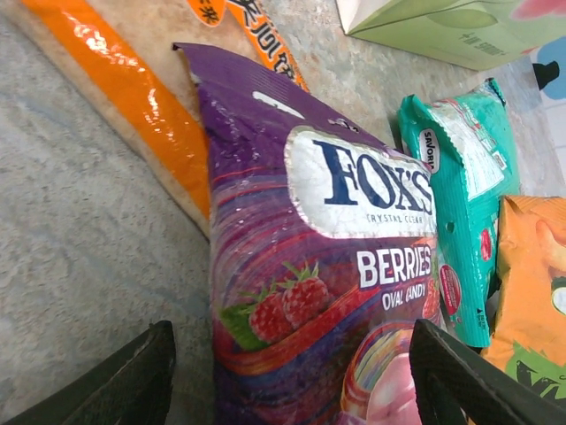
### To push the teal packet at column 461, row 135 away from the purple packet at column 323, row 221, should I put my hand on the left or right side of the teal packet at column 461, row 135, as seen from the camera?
Left

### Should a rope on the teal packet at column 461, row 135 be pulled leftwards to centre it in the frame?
Yes

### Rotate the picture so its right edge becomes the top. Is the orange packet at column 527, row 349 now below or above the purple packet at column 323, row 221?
Above

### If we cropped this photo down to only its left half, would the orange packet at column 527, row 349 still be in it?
No

